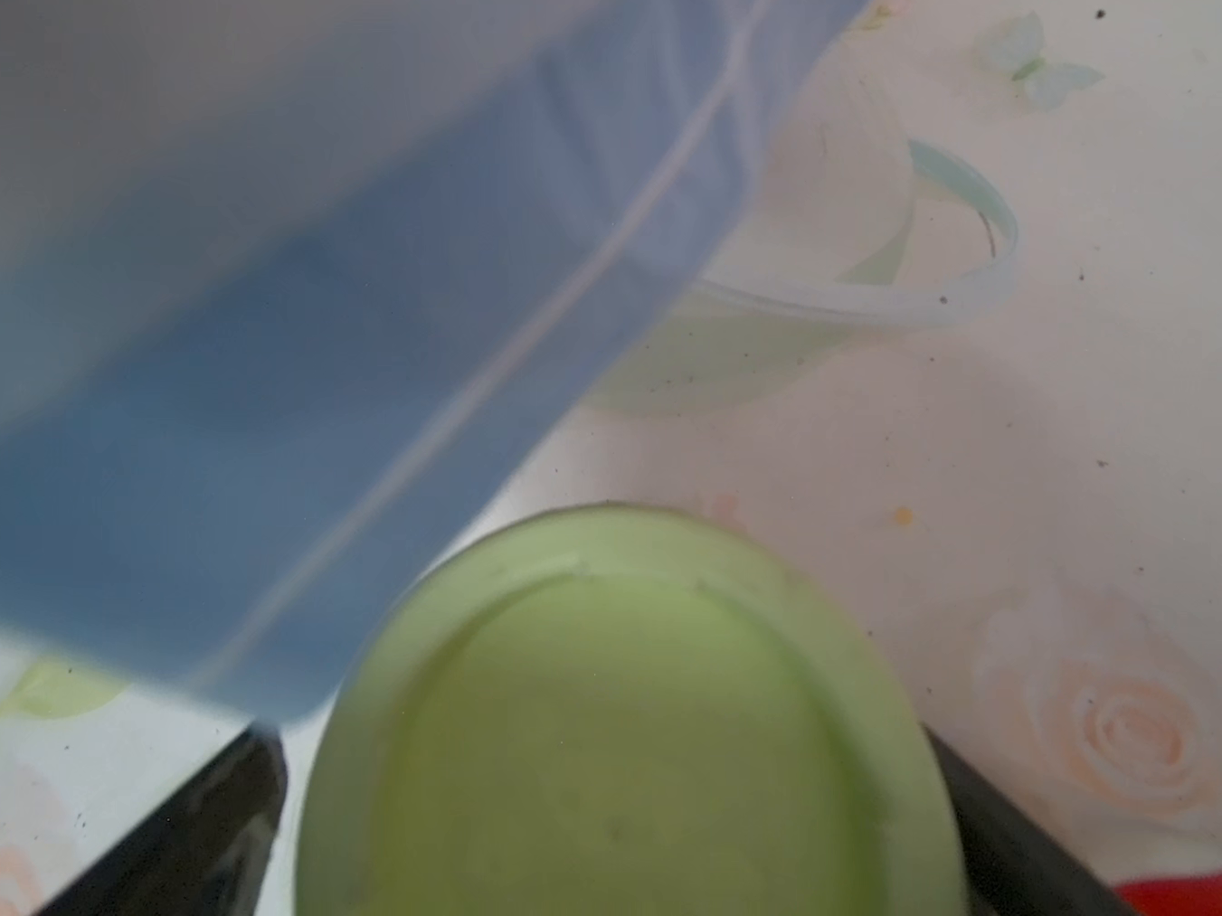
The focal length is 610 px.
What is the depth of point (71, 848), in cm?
19.7
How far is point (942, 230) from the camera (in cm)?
23.2
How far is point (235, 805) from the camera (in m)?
0.079
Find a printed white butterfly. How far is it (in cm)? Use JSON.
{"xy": [1049, 81], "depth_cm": 24.6}
